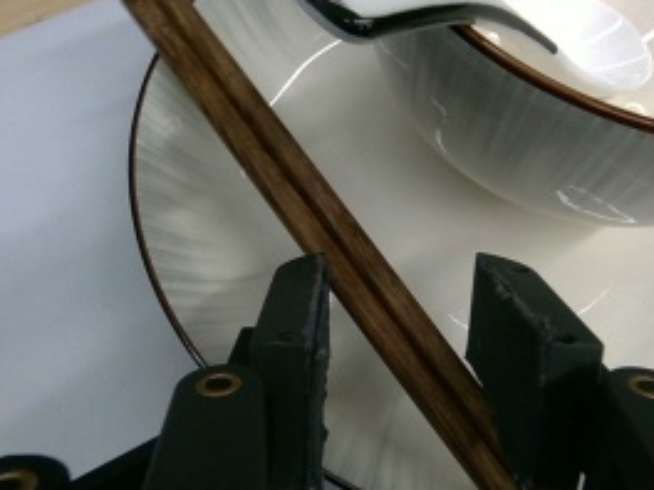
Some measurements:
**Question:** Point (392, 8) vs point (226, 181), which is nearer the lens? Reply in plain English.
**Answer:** point (392, 8)

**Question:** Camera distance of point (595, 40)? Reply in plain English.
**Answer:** 14.6 cm or so.

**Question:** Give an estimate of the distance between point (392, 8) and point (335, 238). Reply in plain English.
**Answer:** Roughly 4.2 cm in a straight line.

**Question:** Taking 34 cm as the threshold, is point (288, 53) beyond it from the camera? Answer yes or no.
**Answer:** no

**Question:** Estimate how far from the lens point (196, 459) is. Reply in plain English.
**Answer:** I'd say 5.6 cm.

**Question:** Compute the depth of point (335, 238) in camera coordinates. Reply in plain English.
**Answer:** The depth is 9.6 cm.

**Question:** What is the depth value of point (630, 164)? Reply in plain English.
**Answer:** Approximately 8.7 cm.

